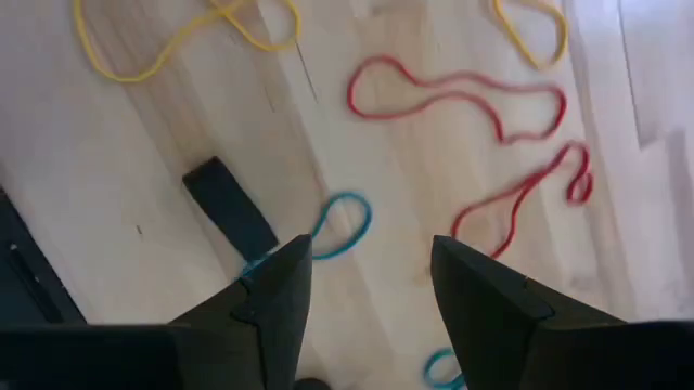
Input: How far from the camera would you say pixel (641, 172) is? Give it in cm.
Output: roughly 26 cm
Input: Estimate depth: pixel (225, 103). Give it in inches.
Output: roughly 7 in
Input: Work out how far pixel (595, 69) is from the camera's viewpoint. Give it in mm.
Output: roughly 231 mm
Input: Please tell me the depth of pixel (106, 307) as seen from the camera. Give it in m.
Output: roughly 0.18 m
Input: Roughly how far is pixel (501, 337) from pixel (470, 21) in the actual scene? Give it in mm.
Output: roughly 190 mm
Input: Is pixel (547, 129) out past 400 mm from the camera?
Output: no
